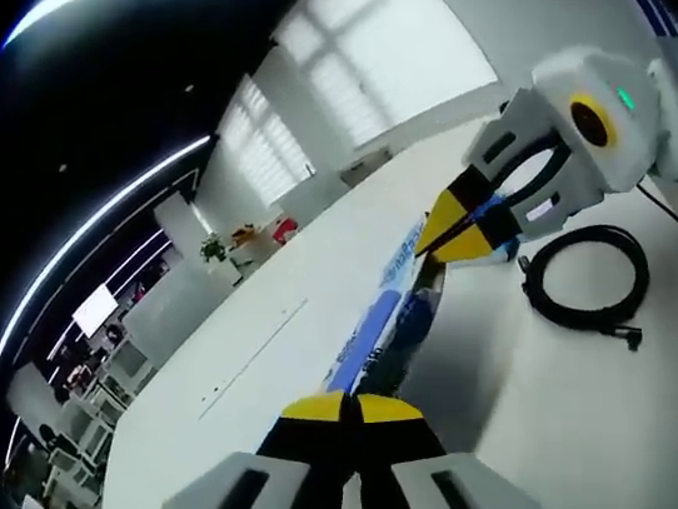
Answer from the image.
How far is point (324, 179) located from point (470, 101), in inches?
Roughly 54.5 in

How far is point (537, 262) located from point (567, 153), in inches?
Roughly 5.2 in

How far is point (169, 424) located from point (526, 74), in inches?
Roughly 100.8 in

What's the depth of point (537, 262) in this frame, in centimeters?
Roughly 20.1 cm

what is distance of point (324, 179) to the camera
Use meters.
Roughly 1.653 m

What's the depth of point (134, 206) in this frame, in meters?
Roughly 3.939 m

